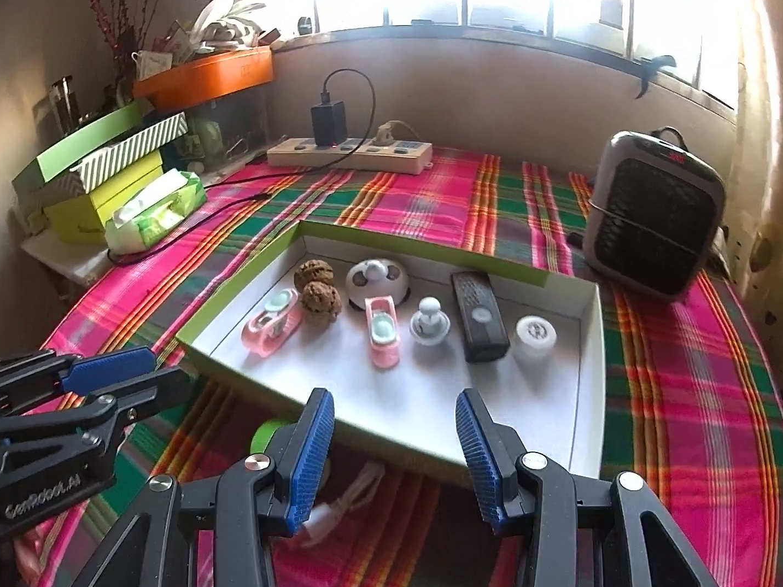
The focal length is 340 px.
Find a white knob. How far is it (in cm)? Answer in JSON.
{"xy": [430, 321], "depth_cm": 20.2}
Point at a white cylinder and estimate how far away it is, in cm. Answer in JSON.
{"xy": [534, 337], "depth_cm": 19.1}
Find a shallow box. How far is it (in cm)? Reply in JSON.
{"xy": [241, 285], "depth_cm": 22.5}
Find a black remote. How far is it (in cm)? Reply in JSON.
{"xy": [479, 315], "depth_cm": 20.0}
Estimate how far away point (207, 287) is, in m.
0.268
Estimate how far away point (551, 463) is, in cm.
7.5
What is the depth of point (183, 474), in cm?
15.0
